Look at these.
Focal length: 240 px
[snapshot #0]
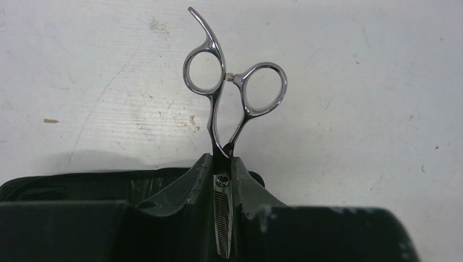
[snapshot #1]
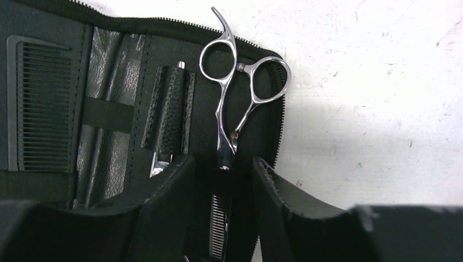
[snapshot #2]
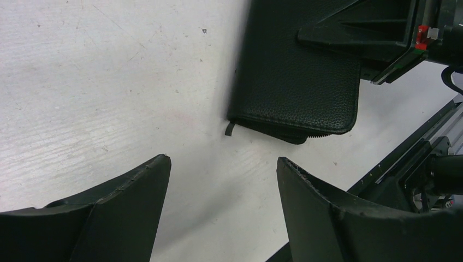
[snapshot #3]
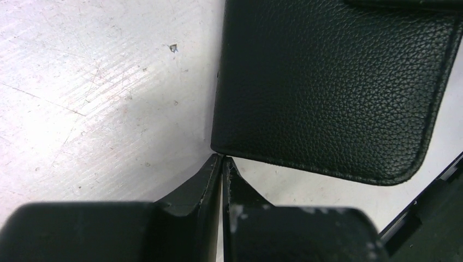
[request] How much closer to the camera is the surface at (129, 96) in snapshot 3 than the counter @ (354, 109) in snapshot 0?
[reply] 11.7 centimeters.
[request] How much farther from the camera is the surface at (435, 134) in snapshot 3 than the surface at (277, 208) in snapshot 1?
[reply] 15.1 centimeters.
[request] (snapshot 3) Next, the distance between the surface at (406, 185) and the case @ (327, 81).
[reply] Approximately 17.6 centimeters.
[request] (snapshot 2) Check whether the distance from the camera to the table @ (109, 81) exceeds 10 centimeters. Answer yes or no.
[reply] Yes.
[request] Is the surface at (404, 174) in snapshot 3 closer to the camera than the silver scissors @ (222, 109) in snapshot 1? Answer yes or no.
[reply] Yes.
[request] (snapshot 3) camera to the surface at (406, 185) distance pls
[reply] Approximately 21.9 centimeters.
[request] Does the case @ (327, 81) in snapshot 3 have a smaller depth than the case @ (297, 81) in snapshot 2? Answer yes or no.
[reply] Yes.
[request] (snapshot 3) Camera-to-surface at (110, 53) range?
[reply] Approximately 12.6 centimeters.
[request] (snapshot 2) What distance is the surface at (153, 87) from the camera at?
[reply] Approximately 19.2 centimeters.
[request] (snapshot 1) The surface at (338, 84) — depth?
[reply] Approximately 15.7 centimeters.
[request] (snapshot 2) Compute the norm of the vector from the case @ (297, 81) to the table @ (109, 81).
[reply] Approximately 15.2 centimeters.
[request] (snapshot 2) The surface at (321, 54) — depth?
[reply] Approximately 20.6 centimeters.
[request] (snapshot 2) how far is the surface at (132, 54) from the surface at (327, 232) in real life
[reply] Approximately 18.4 centimeters.
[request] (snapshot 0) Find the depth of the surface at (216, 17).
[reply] Approximately 23.0 centimeters.
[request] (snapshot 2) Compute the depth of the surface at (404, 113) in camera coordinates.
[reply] Approximately 39.0 centimeters.
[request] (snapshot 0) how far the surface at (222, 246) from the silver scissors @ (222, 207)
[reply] Approximately 2.5 centimeters.
